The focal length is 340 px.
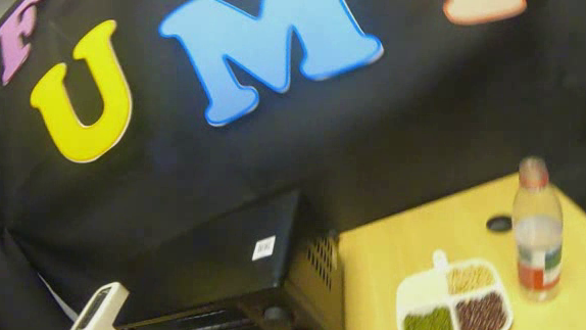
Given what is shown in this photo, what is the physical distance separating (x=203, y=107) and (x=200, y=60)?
119 millimetres

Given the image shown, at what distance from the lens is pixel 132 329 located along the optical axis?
0.476 meters

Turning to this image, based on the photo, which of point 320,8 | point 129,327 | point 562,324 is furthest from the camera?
point 320,8

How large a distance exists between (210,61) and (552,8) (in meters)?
0.754

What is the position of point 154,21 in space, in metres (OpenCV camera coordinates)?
(-0.339, -0.385, 0.652)

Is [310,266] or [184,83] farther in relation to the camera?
[184,83]

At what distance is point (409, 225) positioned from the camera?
0.689 metres

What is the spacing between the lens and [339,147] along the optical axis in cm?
70.3

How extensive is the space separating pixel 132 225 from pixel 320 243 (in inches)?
19.57

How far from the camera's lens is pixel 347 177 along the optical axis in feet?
2.377

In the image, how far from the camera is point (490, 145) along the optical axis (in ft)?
2.108

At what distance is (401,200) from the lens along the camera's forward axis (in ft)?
2.385

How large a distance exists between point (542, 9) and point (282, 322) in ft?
2.769

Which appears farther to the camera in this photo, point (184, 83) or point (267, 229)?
point (184, 83)

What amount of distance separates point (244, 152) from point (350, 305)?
427 millimetres

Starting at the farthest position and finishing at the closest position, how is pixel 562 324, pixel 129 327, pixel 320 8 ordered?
pixel 320 8 → pixel 129 327 → pixel 562 324

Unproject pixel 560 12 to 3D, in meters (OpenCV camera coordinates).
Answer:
(0.545, -0.445, 0.492)

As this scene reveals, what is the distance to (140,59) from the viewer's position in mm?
683

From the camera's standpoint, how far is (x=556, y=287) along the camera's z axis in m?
0.327

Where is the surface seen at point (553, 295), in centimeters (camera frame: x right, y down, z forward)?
(36.8, 20.1, 32.9)

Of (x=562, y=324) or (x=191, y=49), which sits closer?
(x=562, y=324)

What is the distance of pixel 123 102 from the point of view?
0.695 meters

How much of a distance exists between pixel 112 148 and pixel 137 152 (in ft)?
0.221
